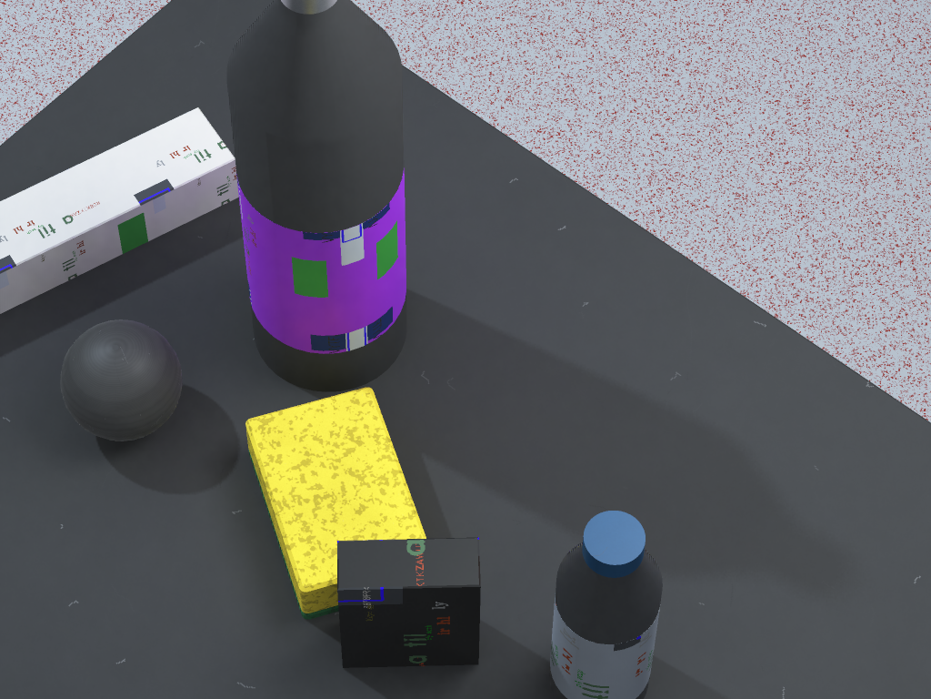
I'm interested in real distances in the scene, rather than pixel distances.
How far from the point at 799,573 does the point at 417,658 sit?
0.214 m

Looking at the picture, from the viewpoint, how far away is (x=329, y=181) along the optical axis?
53.88 inches

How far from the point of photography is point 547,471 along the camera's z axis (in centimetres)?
150.9

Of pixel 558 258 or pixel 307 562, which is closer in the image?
pixel 307 562

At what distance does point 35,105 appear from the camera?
2649 mm

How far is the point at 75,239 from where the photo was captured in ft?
5.079

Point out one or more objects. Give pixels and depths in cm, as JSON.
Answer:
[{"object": "sponge", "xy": [329, 488], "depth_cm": 146.2}, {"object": "box", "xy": [409, 602], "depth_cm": 138.1}]

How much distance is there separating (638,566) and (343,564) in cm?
15.4

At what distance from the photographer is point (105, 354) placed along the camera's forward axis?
146.9 cm

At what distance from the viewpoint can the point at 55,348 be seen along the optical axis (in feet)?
5.085

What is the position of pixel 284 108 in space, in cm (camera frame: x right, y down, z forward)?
(-8.9, -11.8, 133.4)

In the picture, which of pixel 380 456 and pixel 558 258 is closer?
pixel 380 456

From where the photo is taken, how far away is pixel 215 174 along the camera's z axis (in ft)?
5.171

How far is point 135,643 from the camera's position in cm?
145.0

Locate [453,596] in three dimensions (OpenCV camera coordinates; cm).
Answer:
(-0.6, 12.5, 137.7)

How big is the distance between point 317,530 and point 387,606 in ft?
0.271

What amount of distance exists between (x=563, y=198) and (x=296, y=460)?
9.90 inches

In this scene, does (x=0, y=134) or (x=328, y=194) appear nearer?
(x=328, y=194)
